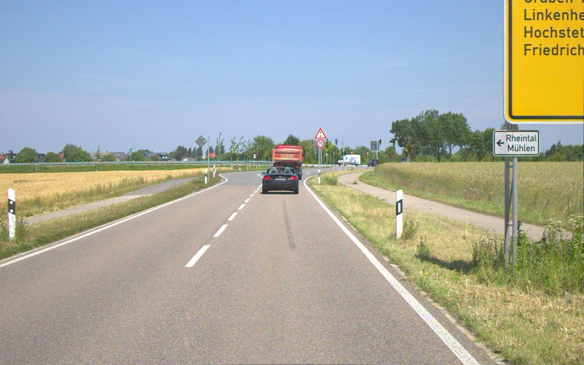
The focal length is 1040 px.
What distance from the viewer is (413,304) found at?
1141 centimetres

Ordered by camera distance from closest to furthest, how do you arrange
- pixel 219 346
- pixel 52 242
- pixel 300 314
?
pixel 219 346 → pixel 300 314 → pixel 52 242

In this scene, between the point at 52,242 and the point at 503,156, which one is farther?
the point at 52,242

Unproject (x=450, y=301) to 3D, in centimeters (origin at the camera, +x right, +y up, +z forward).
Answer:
(176, -133, 1144)

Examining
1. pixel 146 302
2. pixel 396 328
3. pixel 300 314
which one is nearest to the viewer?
pixel 396 328

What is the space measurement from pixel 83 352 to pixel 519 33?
287 inches

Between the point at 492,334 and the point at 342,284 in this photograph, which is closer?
the point at 492,334

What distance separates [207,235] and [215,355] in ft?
44.4

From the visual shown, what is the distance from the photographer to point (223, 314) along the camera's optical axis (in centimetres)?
1052

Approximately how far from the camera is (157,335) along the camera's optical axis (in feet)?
30.6

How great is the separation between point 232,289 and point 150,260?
13.4ft

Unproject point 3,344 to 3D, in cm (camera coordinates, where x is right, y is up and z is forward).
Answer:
(-245, -141, 889)

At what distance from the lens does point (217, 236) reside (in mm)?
21560

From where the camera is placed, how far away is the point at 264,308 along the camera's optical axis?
10938 mm

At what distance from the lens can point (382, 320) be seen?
10262 mm

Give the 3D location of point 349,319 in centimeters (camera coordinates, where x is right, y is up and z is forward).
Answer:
(58, -138, 1026)

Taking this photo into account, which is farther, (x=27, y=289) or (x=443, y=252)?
(x=443, y=252)

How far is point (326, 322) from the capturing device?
32.8 ft

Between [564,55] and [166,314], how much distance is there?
612 centimetres

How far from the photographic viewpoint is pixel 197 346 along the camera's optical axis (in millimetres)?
8709

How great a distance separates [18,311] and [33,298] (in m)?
0.95

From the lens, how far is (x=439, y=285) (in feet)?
40.4

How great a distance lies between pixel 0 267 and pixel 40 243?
3.94m
